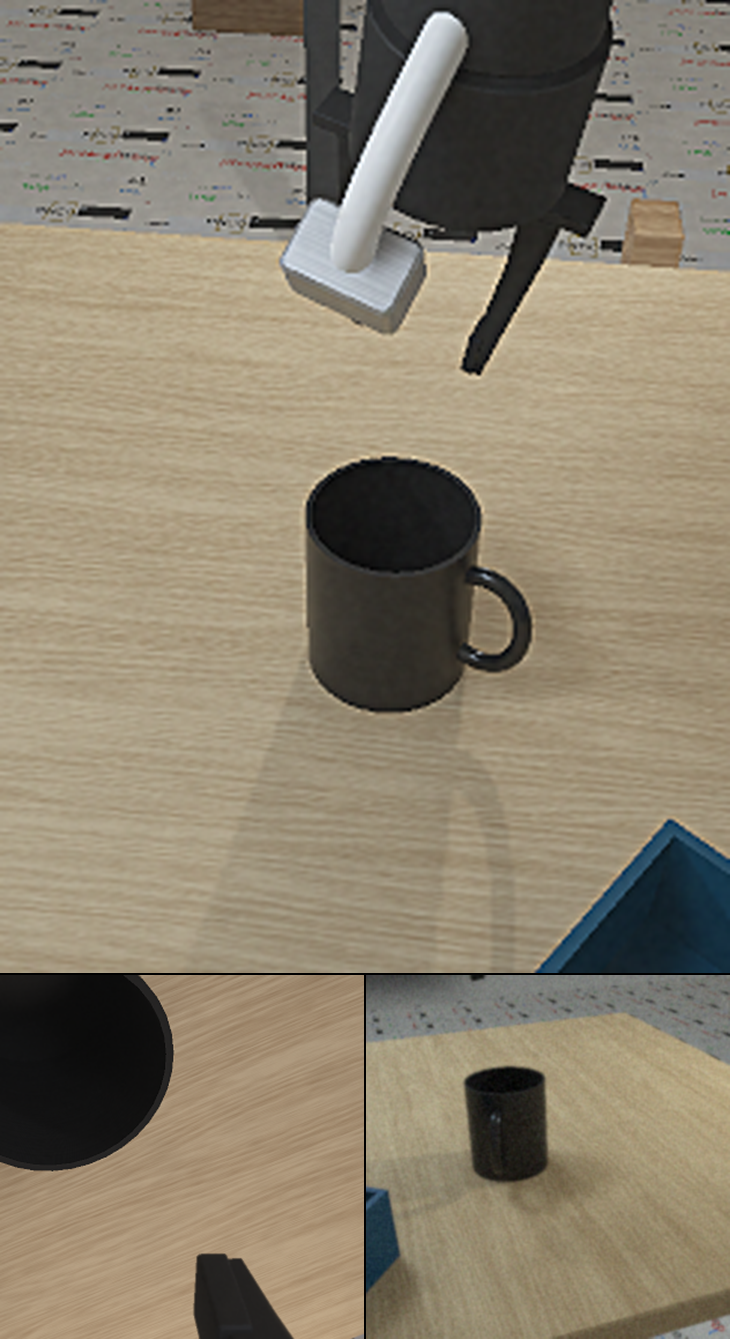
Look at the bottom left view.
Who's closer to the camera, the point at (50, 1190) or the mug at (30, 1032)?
the mug at (30, 1032)
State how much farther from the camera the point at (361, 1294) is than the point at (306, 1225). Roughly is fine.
roughly 3 inches
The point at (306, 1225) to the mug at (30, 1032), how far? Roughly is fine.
roughly 10 inches
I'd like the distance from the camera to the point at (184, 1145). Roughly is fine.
roughly 15 inches
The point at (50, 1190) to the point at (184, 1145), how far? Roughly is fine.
roughly 4 inches
